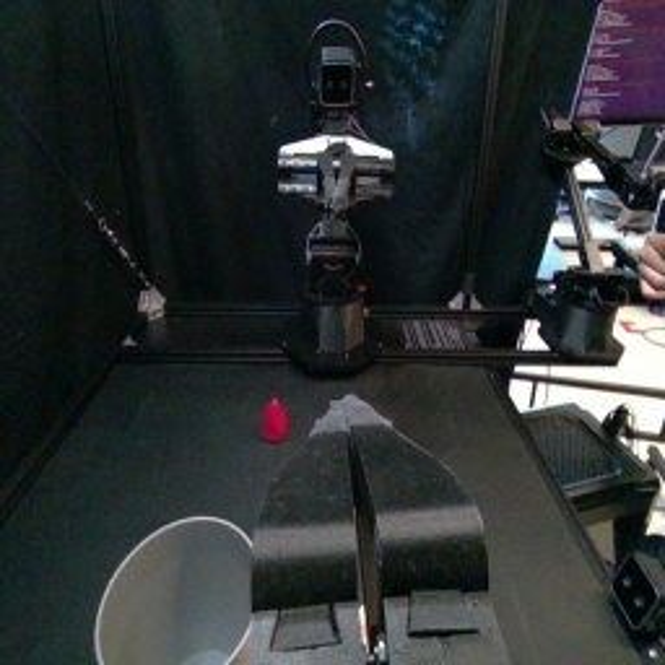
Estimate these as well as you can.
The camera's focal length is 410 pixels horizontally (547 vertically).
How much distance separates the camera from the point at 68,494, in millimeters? 591 millimeters
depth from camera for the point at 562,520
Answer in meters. 0.525 meters
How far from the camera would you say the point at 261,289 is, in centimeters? 105.3 centimeters
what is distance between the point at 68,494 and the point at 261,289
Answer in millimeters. 568 millimeters
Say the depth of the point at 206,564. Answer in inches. 14.8 inches
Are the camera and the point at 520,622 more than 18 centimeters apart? Yep
